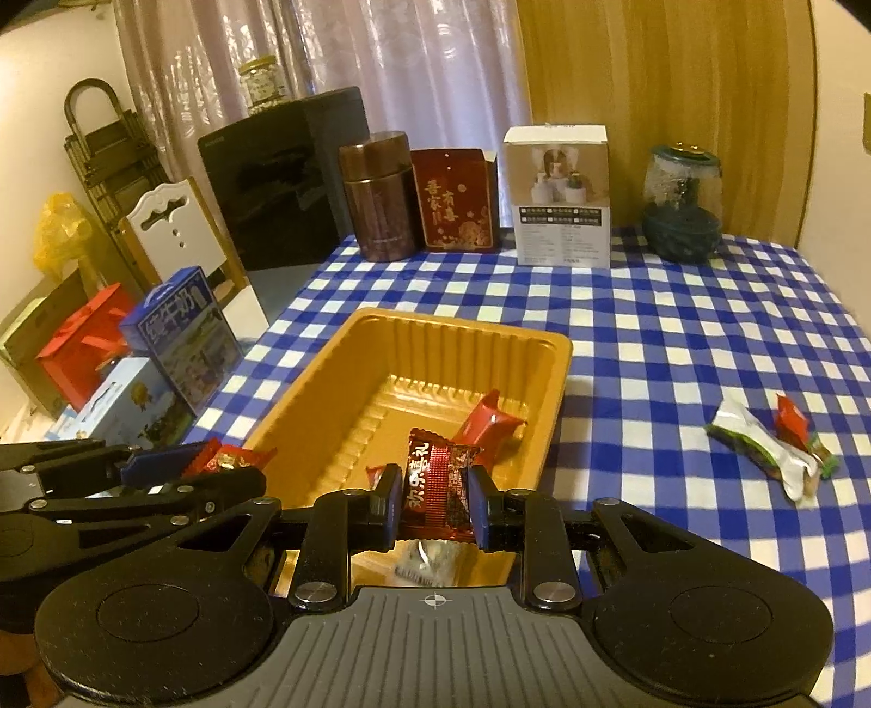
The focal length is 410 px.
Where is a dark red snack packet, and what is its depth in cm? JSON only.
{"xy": [488, 426], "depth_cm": 30.9}
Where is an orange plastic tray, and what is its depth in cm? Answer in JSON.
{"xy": [391, 374], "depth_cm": 42.3}
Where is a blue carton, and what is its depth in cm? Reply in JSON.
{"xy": [179, 325], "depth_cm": 77.2}
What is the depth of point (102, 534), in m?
0.087
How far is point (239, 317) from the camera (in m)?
1.149
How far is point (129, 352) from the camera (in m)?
0.751
